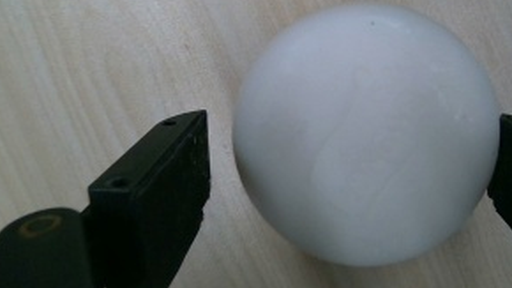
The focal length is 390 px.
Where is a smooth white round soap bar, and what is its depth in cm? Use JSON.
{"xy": [366, 135], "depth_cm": 9.0}
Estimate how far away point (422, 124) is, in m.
0.090
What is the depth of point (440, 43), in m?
0.091
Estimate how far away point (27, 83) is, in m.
0.127
